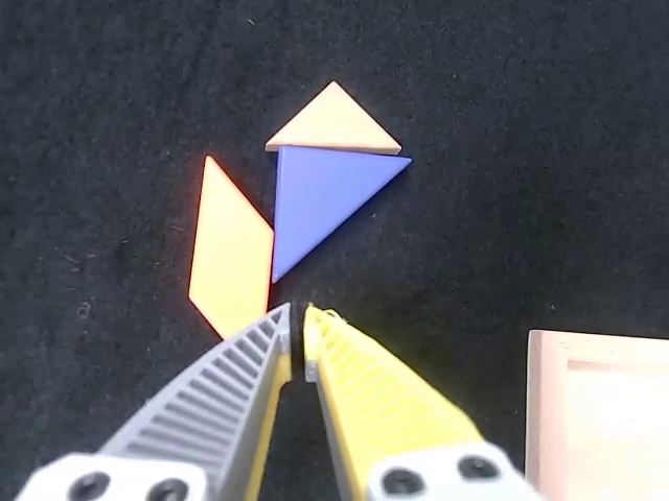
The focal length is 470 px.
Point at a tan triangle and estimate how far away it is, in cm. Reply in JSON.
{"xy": [335, 123], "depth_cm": 16.9}
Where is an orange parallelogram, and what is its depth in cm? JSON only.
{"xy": [232, 252], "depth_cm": 15.8}
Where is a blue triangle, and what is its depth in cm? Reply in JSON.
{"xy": [319, 198], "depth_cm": 16.4}
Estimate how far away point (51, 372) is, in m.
0.15
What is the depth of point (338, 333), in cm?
12.3
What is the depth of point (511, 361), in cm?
17.3
